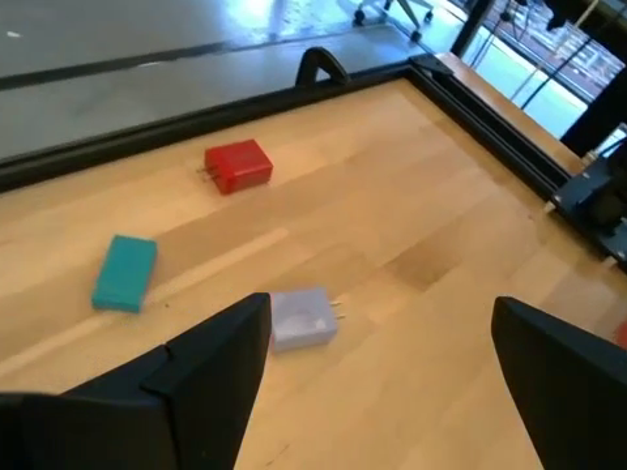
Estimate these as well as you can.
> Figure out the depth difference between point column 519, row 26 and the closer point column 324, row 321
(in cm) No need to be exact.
196cm
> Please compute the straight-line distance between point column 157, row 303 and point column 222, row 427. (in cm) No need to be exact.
30cm
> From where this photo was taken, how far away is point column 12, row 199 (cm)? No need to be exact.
38cm
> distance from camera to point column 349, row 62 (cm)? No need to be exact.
236cm
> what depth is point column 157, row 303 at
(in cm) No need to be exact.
36cm
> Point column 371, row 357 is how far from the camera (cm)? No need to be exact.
38cm
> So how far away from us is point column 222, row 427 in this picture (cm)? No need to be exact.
8cm
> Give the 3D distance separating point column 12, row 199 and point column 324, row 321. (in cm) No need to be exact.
29cm
